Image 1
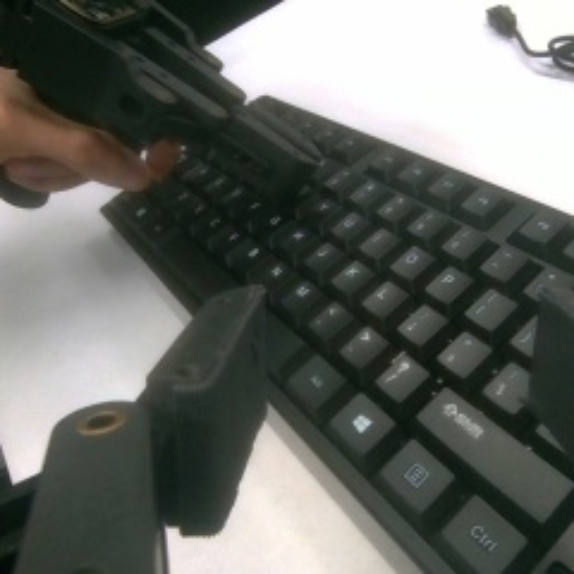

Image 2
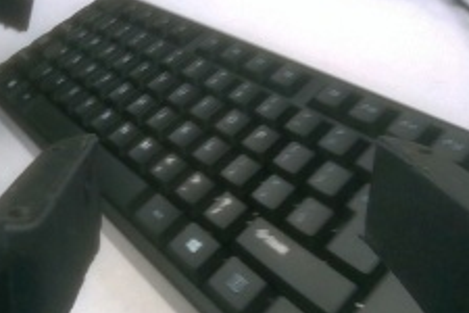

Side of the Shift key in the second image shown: right.
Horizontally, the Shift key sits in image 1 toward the right.
